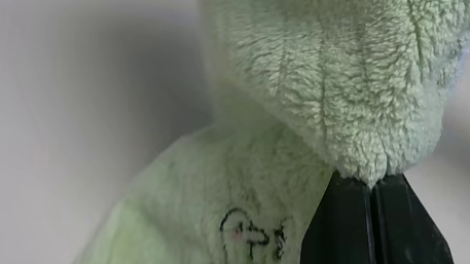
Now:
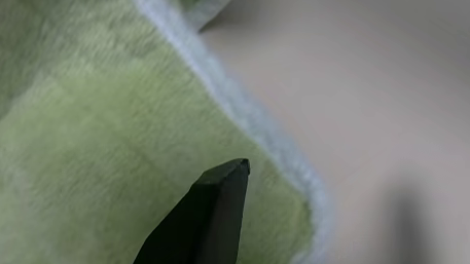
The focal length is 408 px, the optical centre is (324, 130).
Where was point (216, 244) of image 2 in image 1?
on the gripper
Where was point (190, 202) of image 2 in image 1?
on the gripper
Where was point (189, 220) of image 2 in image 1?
on the gripper
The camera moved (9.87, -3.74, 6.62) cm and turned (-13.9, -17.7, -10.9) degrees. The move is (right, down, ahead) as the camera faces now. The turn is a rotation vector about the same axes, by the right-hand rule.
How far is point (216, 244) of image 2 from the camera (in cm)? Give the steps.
Same point in image 1: it moves with the camera, so can't triangulate
Depth ≈ 8.6 cm
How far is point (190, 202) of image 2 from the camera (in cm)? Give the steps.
Same point in image 1: it moves with the camera, so can't triangulate
Depth ≈ 8.8 cm
